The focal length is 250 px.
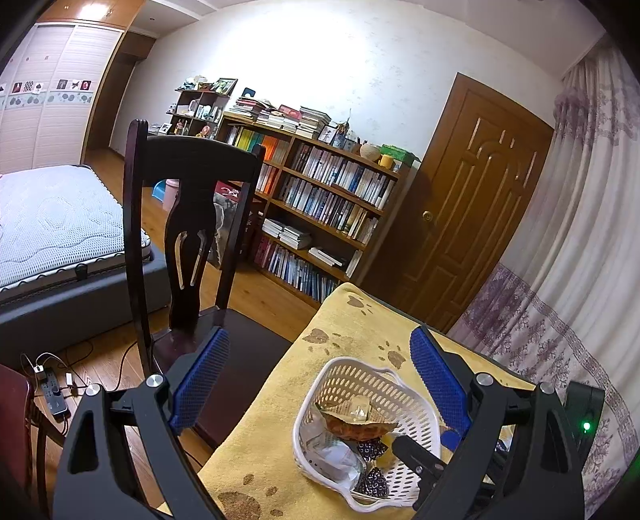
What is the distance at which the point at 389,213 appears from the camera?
164.1 centimetres

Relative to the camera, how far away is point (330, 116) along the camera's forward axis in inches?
67.01

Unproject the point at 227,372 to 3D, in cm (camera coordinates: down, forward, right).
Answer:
(30.3, 58.4, -24.7)

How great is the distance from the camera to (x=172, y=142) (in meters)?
0.398

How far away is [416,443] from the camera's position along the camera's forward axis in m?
0.131

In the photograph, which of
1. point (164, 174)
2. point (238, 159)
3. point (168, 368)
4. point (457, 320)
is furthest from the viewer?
point (457, 320)

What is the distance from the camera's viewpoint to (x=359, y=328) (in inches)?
17.35

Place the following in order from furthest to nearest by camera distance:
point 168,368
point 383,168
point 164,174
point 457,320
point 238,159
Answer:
point 457,320
point 383,168
point 238,159
point 168,368
point 164,174

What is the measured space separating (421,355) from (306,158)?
5.857 ft

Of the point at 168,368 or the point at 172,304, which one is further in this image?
the point at 172,304

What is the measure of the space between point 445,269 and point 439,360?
1.771 m

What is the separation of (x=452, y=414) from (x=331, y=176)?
1708 mm

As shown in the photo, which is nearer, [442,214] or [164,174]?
[164,174]

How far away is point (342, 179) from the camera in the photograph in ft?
5.337

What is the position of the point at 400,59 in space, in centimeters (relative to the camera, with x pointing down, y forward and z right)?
(-157.1, 138.5, 63.5)

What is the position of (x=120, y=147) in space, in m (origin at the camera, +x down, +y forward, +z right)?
(-2.034, 3.011, -3.586)

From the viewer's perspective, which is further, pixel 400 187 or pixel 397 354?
pixel 400 187

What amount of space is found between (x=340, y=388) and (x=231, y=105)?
8.749 ft

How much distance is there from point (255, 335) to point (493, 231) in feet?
5.417

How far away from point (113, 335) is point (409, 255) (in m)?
1.898

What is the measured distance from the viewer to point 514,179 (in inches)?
50.48

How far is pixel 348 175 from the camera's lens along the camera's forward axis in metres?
1.605

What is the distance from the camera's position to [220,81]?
6.639 ft
